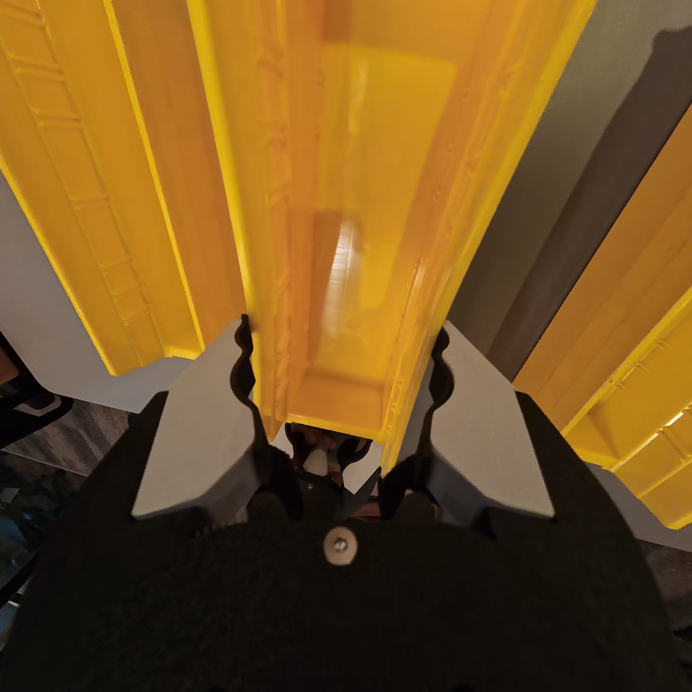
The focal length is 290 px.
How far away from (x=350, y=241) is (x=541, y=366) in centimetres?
18.0

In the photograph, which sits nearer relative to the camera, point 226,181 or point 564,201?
point 226,181

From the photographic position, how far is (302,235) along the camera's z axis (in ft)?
0.613

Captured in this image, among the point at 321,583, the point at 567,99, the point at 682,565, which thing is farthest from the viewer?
the point at 682,565

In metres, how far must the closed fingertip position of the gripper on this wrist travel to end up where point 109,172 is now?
0.217

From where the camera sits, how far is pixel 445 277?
11.6 cm

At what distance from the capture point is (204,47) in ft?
0.285

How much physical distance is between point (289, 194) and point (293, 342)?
98 millimetres

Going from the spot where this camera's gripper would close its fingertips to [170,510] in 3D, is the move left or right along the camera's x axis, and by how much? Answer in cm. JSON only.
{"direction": "left", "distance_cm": 3.5}

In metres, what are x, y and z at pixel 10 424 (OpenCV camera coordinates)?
(-1.001, 0.235, 0.867)

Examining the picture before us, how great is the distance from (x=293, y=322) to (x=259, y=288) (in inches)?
2.57

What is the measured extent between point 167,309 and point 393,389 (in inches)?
9.35

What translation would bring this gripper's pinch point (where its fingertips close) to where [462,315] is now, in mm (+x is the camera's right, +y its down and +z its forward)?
(104, -12, 106)

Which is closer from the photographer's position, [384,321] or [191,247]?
[191,247]

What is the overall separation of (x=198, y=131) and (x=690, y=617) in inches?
109.94

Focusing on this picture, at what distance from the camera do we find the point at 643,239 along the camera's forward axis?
162mm

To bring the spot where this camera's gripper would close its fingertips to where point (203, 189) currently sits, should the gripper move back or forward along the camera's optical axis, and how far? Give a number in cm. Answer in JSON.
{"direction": "forward", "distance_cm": 3.5}

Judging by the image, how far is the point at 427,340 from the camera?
0.129 meters

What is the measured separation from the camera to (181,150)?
16.4cm

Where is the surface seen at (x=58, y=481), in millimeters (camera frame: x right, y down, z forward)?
(-2587, 1217, 2610)

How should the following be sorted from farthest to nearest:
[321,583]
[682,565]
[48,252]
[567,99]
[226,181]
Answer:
[682,565]
[48,252]
[567,99]
[226,181]
[321,583]

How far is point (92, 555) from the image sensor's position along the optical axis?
2.04 inches

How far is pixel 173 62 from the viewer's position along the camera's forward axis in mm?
150

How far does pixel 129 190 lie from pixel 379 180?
0.656 ft

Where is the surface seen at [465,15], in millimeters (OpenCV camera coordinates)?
(57, -157, 138)

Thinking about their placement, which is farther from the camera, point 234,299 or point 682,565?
point 682,565

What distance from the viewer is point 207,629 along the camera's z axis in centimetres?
4.1
